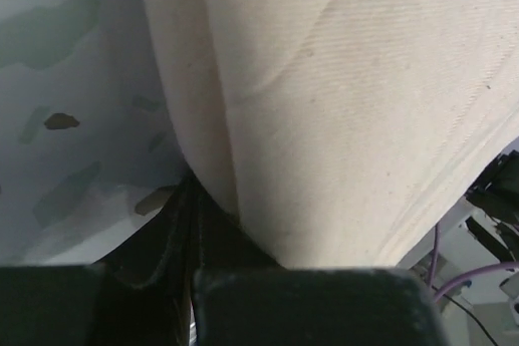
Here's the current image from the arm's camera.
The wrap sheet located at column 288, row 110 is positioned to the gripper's right.
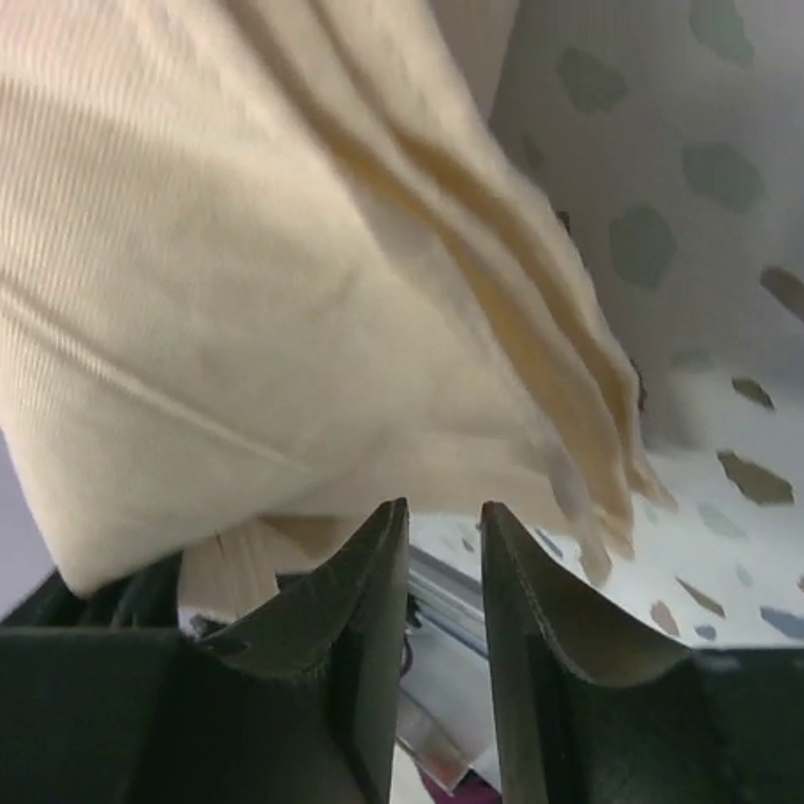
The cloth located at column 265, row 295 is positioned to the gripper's left.
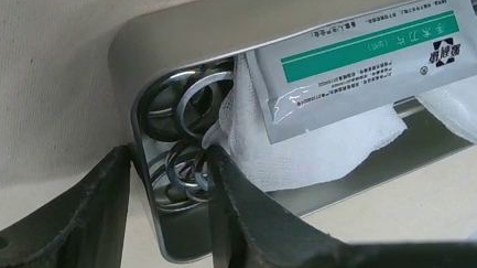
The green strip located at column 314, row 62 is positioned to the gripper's right.
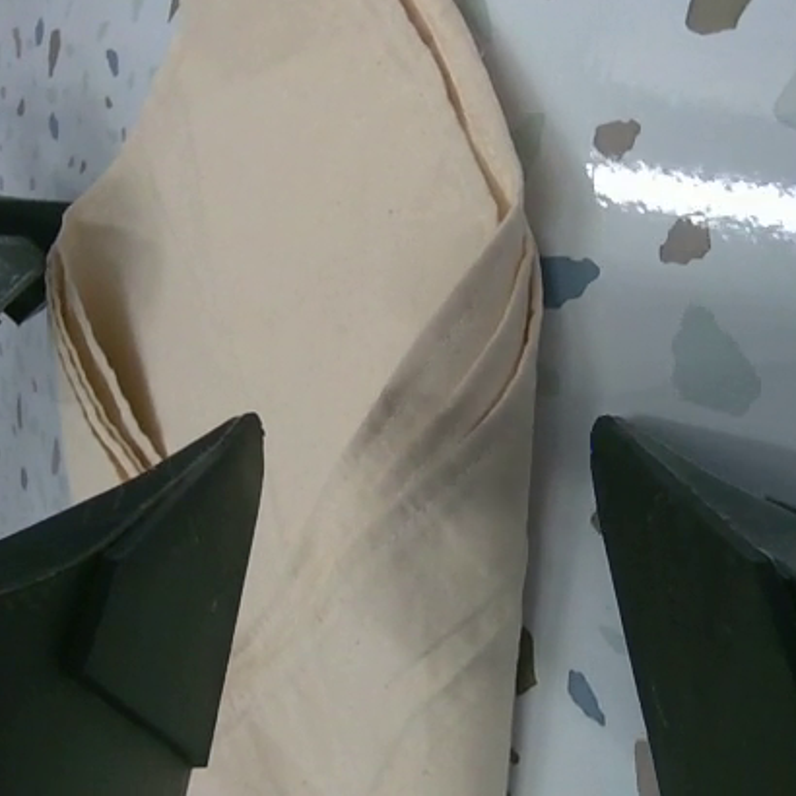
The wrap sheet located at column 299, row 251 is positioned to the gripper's left.
